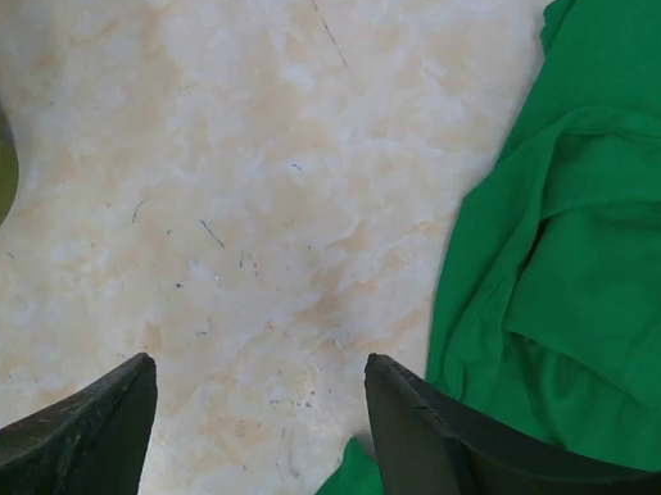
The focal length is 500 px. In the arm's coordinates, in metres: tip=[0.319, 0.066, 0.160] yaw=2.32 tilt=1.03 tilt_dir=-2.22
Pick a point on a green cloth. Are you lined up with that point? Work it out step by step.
Green cloth: at (584, 240)
Where the gripper would land if lowered straight down: (337, 363)
Gap right in the image ≈ 0.120 m
Gap up in the image ≈ 0.055 m
Image right, in the arm's axes = (cos(yaw), sin(yaw)) = (cos(2.32), sin(2.32)) = (-0.681, 0.732)
Image up, in the arm's axes = (-sin(yaw), cos(yaw)) = (-0.732, -0.681)
Move = gap right · image right + gap up · image up = 0.120 · (-0.681, 0.732) + 0.055 · (-0.732, -0.681) = (-0.122, 0.050) m
Target = tip + move = (0.319, 0.066) + (-0.122, 0.050) = (0.197, 0.116) m
Length of the move = √((-0.122)² + 0.050²) = 0.132 m
Lined up (within 0.02 m)? 0.132 ≥ 0.02, so no
